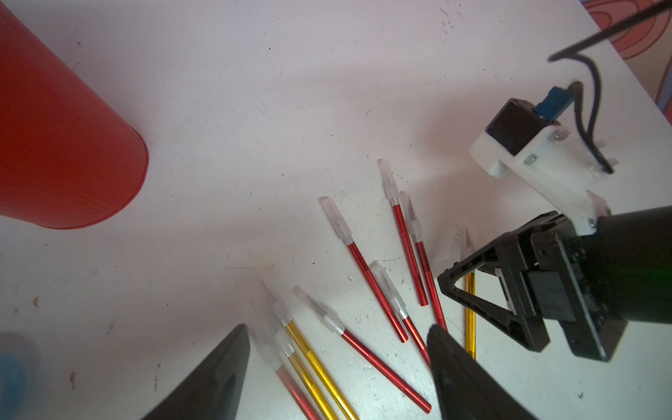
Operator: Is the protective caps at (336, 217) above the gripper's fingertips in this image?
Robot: yes
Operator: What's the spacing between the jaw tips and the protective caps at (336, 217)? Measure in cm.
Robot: 14.2
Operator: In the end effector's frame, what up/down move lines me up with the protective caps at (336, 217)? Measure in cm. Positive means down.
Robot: 2.6
